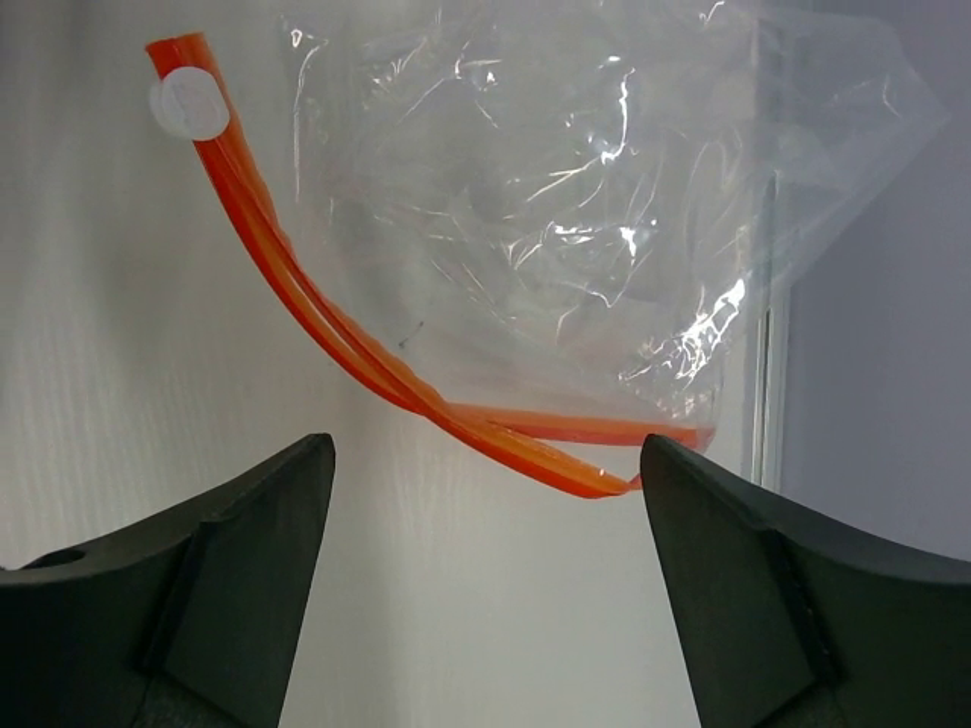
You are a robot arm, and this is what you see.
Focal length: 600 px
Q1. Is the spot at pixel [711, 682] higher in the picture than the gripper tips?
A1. no

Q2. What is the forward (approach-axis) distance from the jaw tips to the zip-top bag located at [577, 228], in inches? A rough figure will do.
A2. roughly 5 in

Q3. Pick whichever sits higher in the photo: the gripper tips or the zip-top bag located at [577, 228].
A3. the zip-top bag located at [577, 228]

